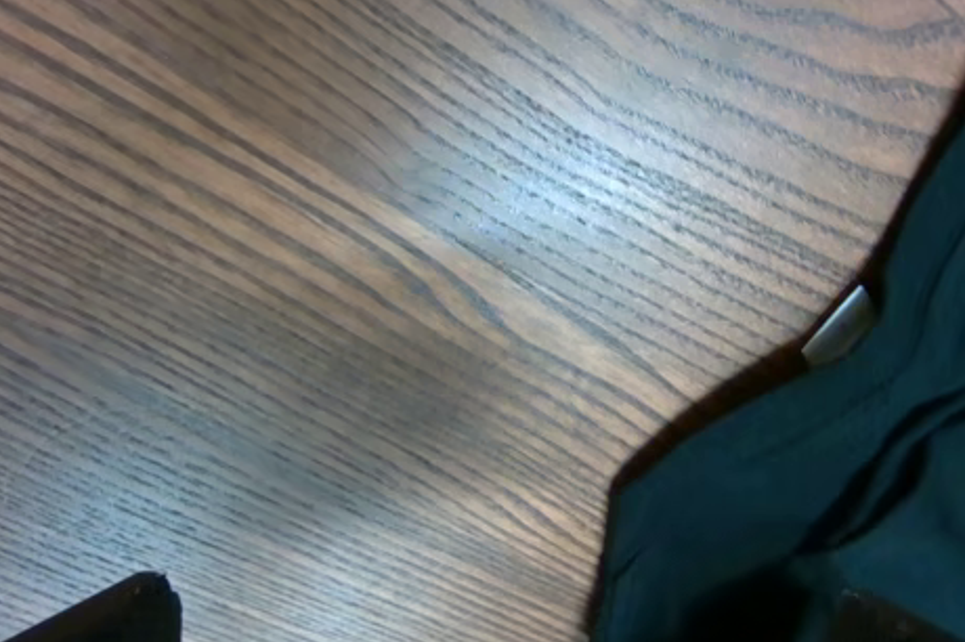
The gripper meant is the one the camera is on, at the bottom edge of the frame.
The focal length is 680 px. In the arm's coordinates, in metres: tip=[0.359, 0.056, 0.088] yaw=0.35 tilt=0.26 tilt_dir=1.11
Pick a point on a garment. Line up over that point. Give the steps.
Garment: at (945, 477)
Spot straight below the gripper: (436, 398)
Error right in the image ≈ 0.167 m
Error up in the image ≈ -0.035 m
Image right, in the arm's axes = (cos(yaw), sin(yaw)) = (cos(0.35), sin(0.35)) = (0.939, 0.343)
Image up, in the arm's axes = (-sin(yaw), cos(yaw)) = (-0.343, 0.939)
Move = error right × image right + error up × image up = 0.167 × (0.939, 0.343) + (-0.035) × (-0.343, 0.939) = (0.169, 0.024) m
Goal = tip + move = (0.359, 0.056) + (0.169, 0.024) = (0.528, 0.080) m
Length of the move = √(0.169² + 0.024²) = 0.171 m
Lined up to begin with (within 0.02 m)? 0.171 ≥ 0.02, so no
